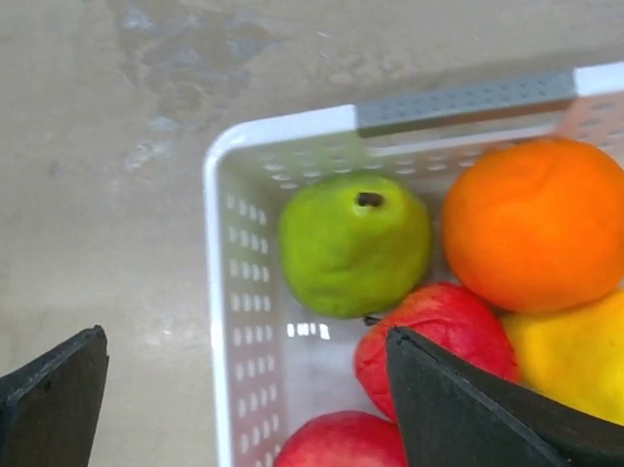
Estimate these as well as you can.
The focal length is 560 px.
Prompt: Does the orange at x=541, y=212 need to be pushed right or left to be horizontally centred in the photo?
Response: Left.

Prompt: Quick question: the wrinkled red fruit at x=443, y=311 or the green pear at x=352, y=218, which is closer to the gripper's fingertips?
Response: The green pear.

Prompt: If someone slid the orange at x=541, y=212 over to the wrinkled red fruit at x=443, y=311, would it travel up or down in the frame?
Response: Down.

